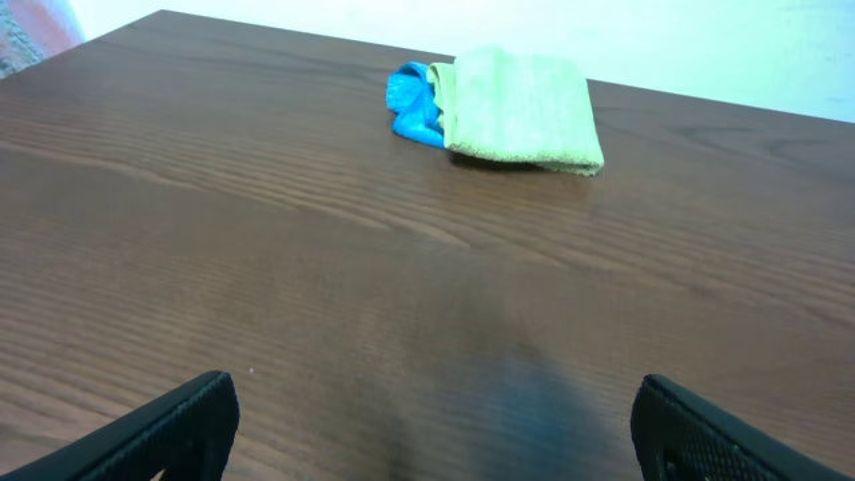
| the blue cloth located at (410, 104) L-R distance from jaws | left: 2.0 centimeters |
| the green cloth located at (512, 100) offset left or right | right: 7.1 centimeters |
| the blue cloth located at (410, 104) height off gripper centerline, wrist view | up: 0.5 centimeters |
| gripper advance to level with the blue cloth located at (410, 104) | 36.8 centimeters |
